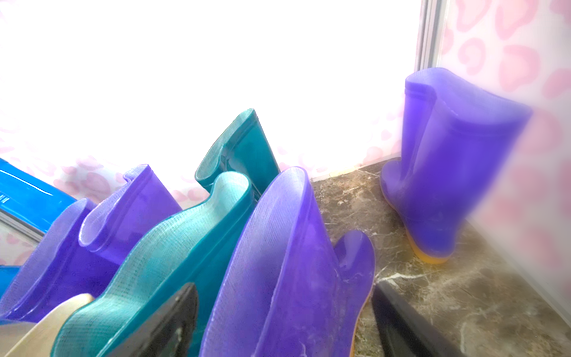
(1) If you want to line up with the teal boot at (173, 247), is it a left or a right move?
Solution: left
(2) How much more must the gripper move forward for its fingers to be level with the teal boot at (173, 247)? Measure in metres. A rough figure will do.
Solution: 0.06 metres
